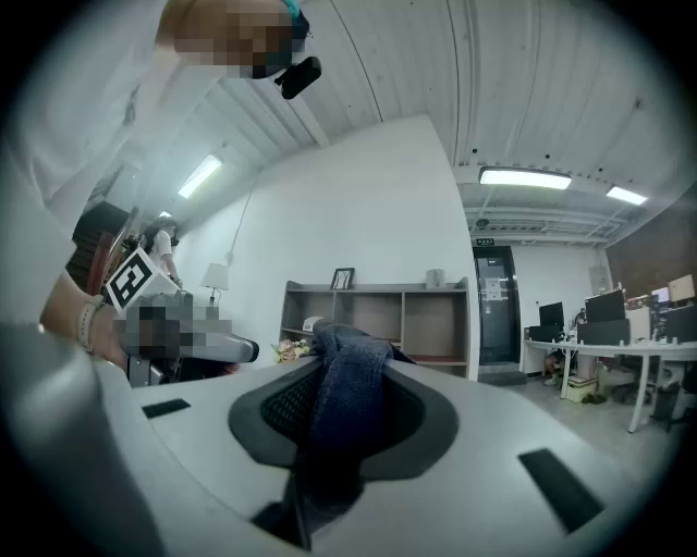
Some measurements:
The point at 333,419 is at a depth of 0.081 m.
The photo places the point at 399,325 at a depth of 0.742 m.
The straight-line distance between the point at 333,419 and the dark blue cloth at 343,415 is 0.007 m.
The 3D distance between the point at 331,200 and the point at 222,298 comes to 1.346 m.
